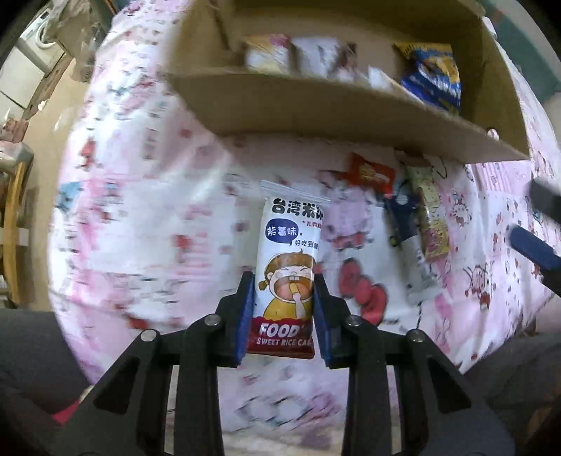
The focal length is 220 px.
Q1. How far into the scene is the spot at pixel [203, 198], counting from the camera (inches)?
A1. 6

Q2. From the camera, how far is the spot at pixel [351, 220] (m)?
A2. 0.16

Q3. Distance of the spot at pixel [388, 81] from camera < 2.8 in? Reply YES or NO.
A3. NO.

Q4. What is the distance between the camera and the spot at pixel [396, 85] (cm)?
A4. 13

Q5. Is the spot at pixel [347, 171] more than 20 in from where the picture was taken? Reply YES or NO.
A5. NO.

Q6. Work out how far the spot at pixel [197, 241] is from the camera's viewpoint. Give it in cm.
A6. 15

